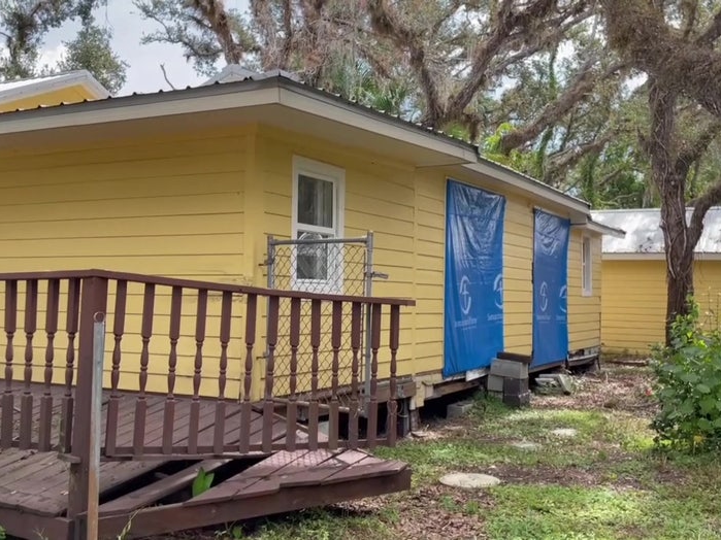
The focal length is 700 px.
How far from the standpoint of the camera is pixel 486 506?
4.66 metres

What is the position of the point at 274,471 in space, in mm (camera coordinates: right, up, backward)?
(-516, -1214, -4212)

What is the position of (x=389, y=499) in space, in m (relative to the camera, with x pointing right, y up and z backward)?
(0.19, -1.56, -4.78)

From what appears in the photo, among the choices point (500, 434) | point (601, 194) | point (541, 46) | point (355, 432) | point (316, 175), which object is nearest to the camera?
point (355, 432)

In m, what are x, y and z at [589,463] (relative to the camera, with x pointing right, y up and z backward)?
(1.93, -1.63, -6.01)

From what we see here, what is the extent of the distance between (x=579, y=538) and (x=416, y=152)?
360 centimetres

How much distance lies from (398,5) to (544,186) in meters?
4.84

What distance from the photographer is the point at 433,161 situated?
6892 mm

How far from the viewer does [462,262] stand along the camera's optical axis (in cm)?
824

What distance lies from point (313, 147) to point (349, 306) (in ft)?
4.96

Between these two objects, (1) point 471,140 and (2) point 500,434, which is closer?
(2) point 500,434

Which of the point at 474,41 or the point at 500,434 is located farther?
the point at 474,41

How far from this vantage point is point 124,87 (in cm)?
2191

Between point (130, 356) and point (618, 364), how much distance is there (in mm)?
12182

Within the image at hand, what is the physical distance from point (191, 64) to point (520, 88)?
9.00 meters

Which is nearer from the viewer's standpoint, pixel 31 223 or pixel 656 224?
pixel 31 223

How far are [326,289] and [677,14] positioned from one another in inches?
429

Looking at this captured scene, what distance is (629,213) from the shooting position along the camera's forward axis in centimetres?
1794

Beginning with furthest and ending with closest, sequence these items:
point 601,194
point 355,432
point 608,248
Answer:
point 601,194, point 608,248, point 355,432

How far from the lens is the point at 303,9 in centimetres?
1385

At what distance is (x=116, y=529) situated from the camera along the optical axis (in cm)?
345

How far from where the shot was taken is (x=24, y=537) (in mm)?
3496

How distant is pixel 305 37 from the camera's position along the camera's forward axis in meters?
13.3
